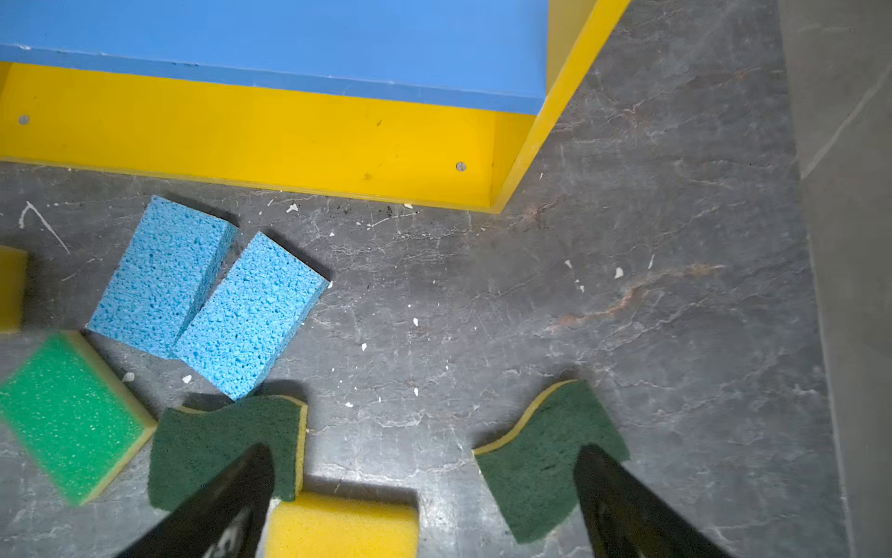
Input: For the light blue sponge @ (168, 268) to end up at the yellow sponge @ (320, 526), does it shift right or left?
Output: right
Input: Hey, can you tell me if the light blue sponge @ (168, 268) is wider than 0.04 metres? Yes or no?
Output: yes
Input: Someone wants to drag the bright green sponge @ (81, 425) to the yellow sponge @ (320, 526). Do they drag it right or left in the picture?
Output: right
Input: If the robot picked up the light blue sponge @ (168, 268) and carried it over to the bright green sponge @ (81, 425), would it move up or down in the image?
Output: down
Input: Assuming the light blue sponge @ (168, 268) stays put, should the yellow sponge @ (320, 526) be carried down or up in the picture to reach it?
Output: up
